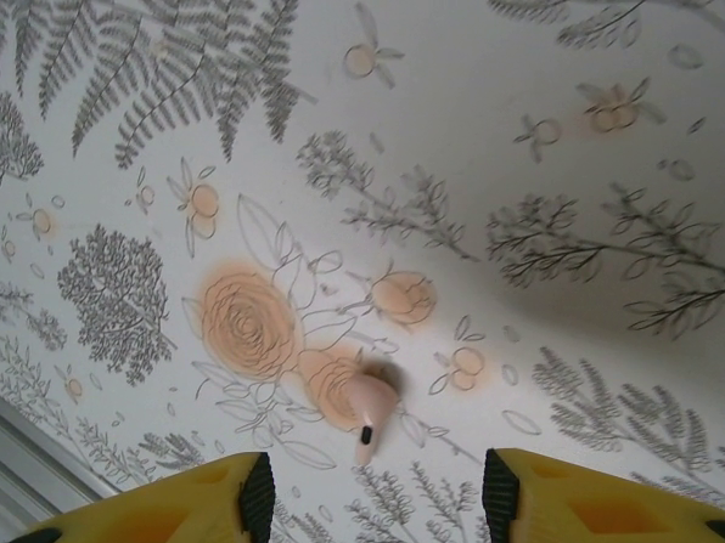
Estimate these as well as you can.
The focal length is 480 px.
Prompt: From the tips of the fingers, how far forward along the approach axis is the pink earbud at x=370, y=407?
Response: approx. 42 millimetres

